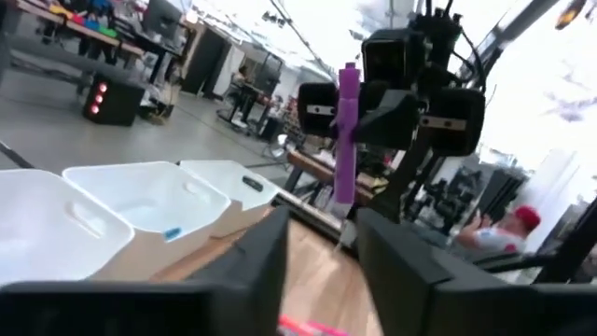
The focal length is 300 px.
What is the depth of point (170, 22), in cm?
357.9
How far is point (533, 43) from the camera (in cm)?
322.6
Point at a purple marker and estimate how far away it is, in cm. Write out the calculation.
Pixel: (347, 117)
Edges: (343, 203), (349, 62)
Apparent size = √((349 - 343)² + (203 - 62)²) = 141 px
Real size ≈ 12.1 cm
Depth = focal length · real size / apparent size = 300 · 12.1 / 141 = 25.7 cm
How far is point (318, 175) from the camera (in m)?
1.782
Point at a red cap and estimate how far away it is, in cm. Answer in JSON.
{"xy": [525, 213], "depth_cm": 220.6}
